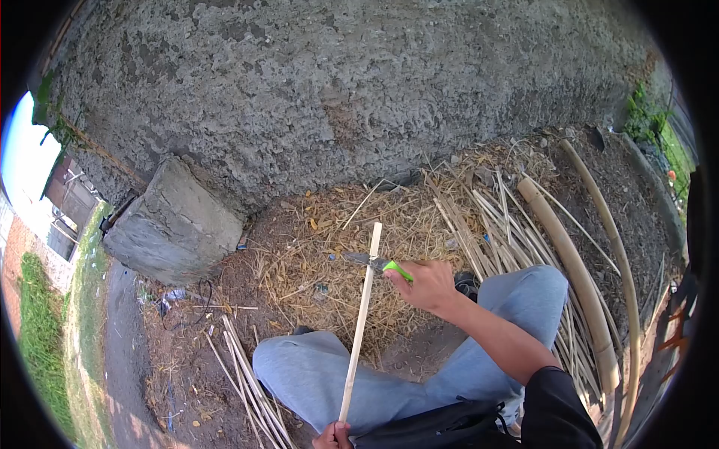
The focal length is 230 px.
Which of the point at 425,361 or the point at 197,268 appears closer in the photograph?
the point at 425,361

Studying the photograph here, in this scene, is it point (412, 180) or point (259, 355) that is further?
point (412, 180)

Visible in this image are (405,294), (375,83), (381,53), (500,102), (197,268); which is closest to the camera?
(405,294)

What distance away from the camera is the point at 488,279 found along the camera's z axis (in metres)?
0.615

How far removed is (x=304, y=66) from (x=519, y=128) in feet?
3.658

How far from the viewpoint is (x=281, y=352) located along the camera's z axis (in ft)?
1.247

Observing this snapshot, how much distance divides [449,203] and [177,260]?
128.6 cm

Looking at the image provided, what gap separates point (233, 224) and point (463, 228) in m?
1.061

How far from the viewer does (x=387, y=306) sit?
81.5 cm

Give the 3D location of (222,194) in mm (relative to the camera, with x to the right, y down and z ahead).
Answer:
(-607, -144, 962)

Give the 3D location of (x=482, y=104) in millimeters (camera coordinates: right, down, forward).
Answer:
(577, -533, 805)

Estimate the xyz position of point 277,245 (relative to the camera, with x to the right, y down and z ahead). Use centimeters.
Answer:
(-33.4, 9.2, 99.8)

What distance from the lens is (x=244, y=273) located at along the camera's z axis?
0.972 metres

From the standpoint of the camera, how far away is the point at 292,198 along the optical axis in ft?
3.517

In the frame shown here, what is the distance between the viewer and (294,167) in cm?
95.4

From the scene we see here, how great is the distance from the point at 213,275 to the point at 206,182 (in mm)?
483

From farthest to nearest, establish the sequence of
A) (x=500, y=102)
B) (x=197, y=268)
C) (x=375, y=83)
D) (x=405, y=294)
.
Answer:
(x=197, y=268) > (x=500, y=102) > (x=375, y=83) > (x=405, y=294)

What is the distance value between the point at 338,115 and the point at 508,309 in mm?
798

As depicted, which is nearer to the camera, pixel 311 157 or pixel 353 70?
pixel 353 70

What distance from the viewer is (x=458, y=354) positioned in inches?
17.69

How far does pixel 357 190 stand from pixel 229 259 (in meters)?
0.695

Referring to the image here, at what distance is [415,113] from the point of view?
2.703ft

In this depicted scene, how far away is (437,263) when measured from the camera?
1.214 ft
